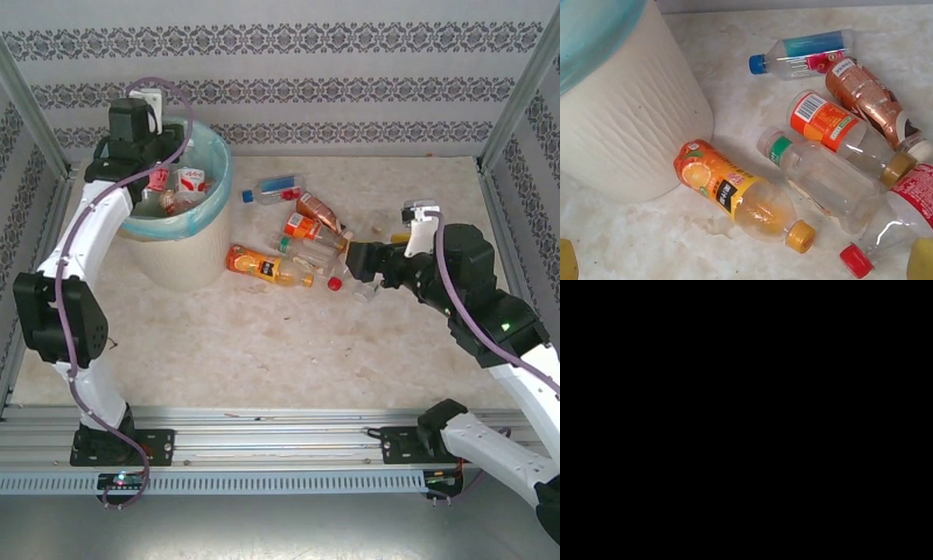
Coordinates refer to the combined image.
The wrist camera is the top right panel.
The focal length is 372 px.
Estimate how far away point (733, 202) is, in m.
0.421
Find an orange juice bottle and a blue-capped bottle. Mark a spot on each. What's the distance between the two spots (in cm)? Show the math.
Orange juice bottle: pixel (745, 192), depth ≈ 41.9 cm
Blue-capped bottle: pixel (801, 56), depth ≈ 53.7 cm
Difference in the image plane ≈ 19.2 cm
Depth difference = 53.7 − 41.9 = 11.8 cm
Total distance = √(difference in the image plane² + depth difference²) = √(19.2² + 11.8²) = 22.5 cm
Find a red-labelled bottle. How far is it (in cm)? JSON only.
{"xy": [914, 208], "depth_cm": 34.3}
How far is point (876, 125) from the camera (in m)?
0.440
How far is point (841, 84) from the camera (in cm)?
47.3
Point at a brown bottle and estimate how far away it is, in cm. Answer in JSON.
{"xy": [872, 99], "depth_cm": 44.5}
